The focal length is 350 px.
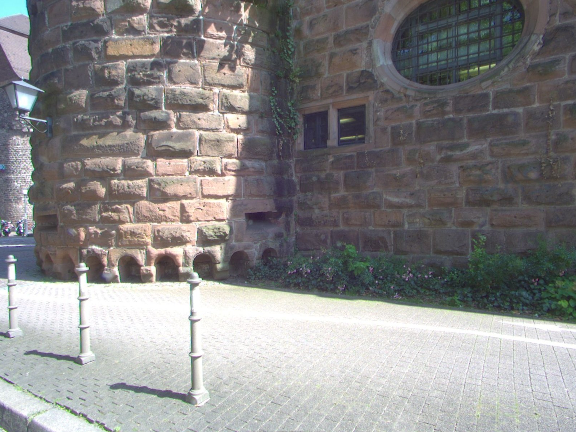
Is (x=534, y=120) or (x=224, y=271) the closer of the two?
(x=534, y=120)

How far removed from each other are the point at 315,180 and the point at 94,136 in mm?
4506

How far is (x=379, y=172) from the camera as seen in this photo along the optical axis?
7.13 meters

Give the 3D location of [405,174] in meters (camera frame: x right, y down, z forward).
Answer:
(2.27, -0.77, 6.87)

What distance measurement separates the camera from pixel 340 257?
7229 millimetres

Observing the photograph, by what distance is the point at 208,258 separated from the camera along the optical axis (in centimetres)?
737

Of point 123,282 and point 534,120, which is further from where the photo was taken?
point 123,282

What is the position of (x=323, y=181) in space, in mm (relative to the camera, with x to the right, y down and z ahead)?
(773, -722, 7725)

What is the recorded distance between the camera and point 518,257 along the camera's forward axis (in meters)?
5.89

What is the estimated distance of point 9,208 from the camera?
3517 cm

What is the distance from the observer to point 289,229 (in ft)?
26.2

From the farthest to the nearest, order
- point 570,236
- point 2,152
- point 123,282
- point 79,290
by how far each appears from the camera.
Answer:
point 2,152
point 123,282
point 79,290
point 570,236

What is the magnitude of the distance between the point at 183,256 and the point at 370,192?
393 cm

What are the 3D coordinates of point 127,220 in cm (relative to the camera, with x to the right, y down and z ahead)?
(-305, 7, 672)

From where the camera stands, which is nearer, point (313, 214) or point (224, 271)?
point (224, 271)

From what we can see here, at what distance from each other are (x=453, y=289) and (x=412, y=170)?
7.31ft

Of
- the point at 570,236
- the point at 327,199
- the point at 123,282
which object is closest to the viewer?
the point at 570,236

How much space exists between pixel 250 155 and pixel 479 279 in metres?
4.68

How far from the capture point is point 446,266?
6.47 meters

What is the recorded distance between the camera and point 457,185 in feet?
21.1

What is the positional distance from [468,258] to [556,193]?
1.65m

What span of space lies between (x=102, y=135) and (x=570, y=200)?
8211 mm

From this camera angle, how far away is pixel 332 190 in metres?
7.67
